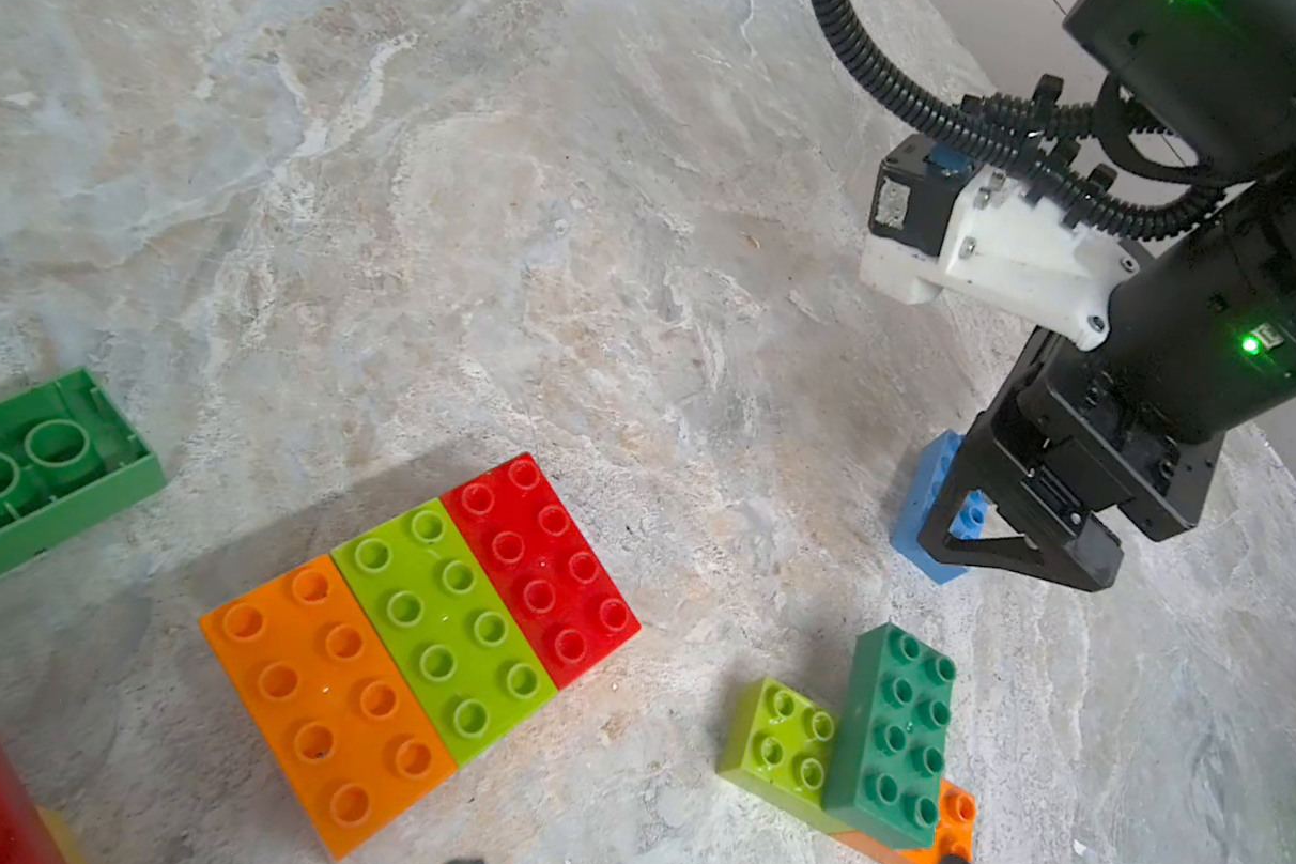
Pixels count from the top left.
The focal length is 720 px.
| closer to camera (the orange-lime-red brick slab near x=319, y=680 vs the blue lego brick near x=918, y=503) | The orange-lime-red brick slab |
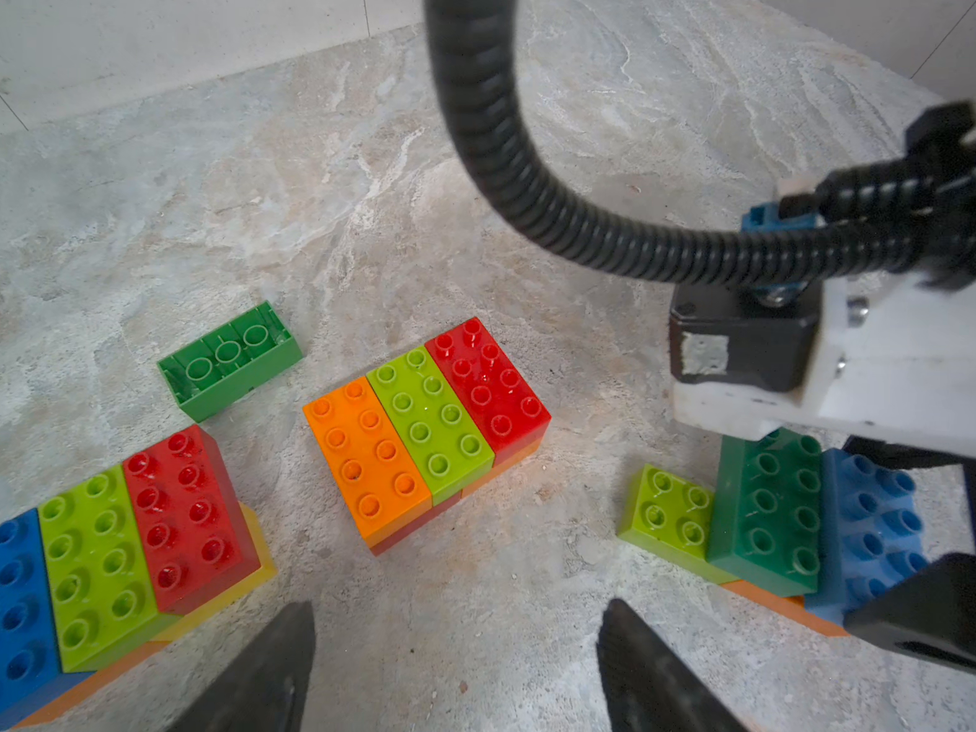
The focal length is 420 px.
| closer to camera (the blue lego brick near x=872, y=526 vs the green brick near x=247, y=350) | The blue lego brick |
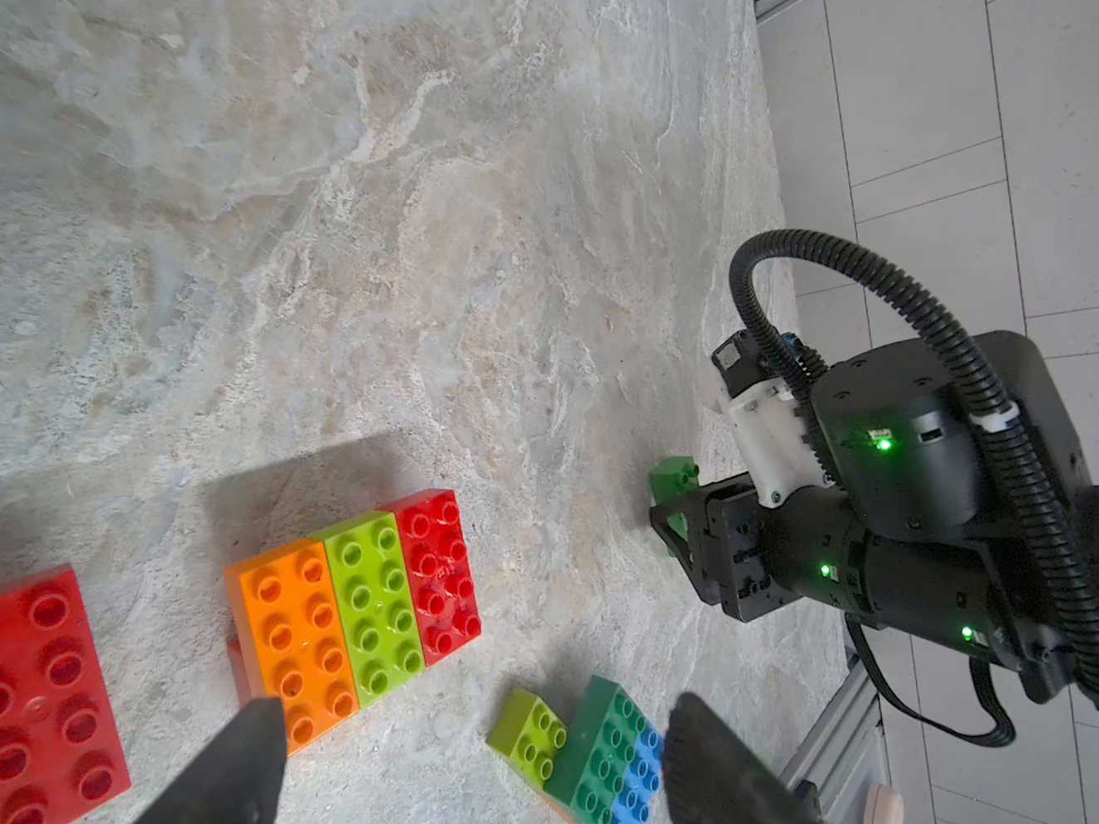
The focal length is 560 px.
| closer to camera (the green brick near x=362, y=542 vs the lego block near x=14, y=641) | The lego block |
